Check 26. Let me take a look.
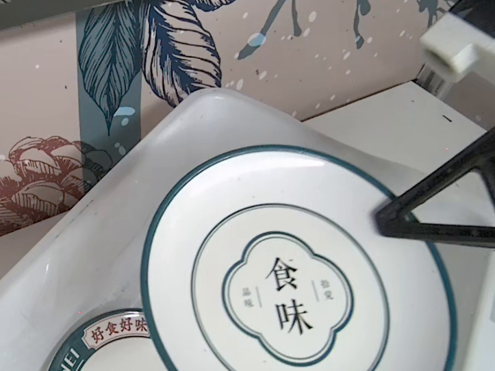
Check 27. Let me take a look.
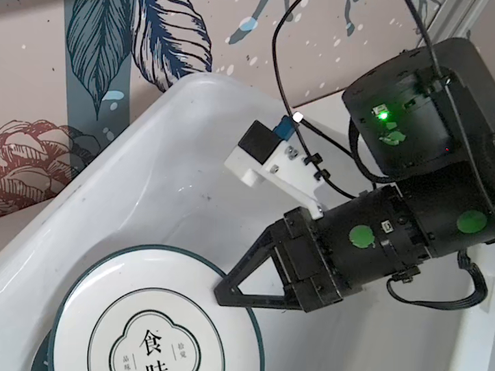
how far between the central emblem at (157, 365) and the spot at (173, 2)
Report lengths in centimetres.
35.8 cm

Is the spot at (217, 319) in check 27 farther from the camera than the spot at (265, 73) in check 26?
nope

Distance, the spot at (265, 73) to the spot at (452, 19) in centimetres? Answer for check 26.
37.2 cm

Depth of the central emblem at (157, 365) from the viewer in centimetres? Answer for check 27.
39.3 cm

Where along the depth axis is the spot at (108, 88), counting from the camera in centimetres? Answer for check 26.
51.9 cm

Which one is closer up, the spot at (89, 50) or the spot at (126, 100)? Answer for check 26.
the spot at (89, 50)

